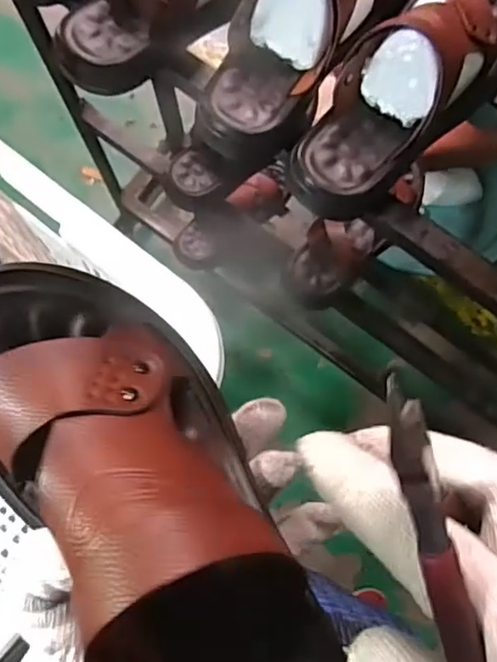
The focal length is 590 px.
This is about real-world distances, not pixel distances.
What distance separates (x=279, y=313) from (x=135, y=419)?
1.053 m

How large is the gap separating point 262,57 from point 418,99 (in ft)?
0.508

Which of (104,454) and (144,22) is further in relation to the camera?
(144,22)

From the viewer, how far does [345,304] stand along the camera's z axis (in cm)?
86.7

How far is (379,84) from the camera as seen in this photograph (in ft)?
1.842

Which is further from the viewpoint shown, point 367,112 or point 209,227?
point 209,227

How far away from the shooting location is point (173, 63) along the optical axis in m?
0.611

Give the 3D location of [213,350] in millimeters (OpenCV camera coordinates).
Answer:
(-33, 20, 561)

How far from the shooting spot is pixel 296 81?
0.590 m

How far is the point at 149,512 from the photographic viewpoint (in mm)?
206

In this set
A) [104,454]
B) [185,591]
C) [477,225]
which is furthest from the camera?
[477,225]

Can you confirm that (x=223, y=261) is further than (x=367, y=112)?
Yes

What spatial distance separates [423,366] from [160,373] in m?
0.690

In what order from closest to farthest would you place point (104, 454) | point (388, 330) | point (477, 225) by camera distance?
point (104, 454) → point (388, 330) → point (477, 225)

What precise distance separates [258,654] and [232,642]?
0.013 metres

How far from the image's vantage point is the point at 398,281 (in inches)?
51.65

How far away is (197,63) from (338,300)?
15.00 inches

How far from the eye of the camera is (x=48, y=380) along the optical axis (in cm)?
24.4

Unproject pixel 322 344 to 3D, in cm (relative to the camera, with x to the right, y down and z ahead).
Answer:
(15.8, 3.1, 127.7)

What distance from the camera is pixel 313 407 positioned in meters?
1.298

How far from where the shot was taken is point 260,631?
0.261 meters

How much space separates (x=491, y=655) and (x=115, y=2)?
0.637 meters

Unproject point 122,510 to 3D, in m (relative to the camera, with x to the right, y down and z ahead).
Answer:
(-0.044, 0.063, 0.201)
